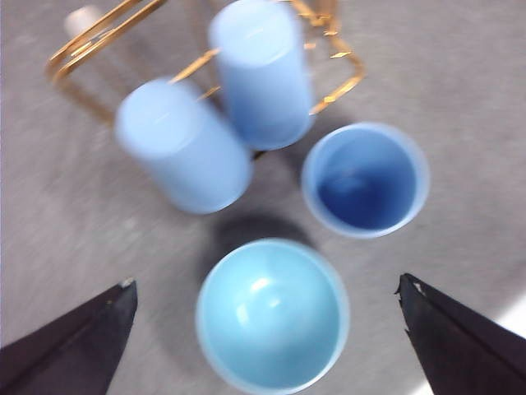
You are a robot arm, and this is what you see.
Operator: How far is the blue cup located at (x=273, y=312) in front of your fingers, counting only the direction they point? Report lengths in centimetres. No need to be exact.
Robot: 18
